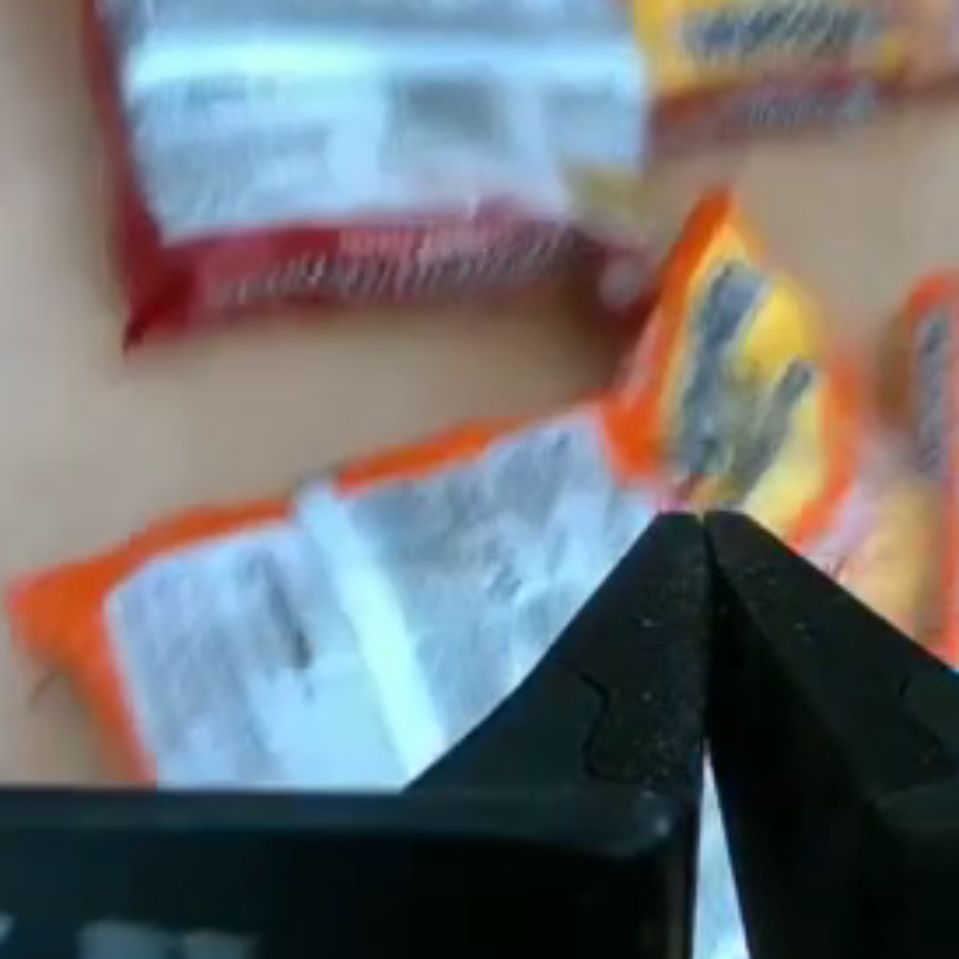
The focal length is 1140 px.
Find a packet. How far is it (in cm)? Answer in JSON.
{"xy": [372, 71], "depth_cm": 23.1}
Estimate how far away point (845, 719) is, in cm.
6.6
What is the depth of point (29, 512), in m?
0.204
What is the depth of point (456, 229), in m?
0.240
